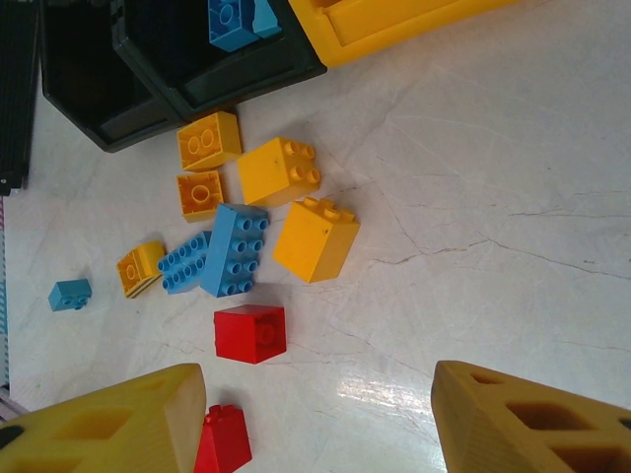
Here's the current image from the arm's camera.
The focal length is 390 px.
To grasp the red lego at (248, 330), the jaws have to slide left.
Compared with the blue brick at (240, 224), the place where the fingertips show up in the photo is lower.
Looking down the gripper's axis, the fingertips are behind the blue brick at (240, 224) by 16.7 centimetres.
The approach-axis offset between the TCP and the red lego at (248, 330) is 13.1 centimetres.
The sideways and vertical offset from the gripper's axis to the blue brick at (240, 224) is 4.9 centimetres left and 3.3 centimetres down.
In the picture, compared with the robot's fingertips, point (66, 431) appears lower.
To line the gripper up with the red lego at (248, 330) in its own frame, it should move 4.2 centimetres left and 9.2 centimetres down.
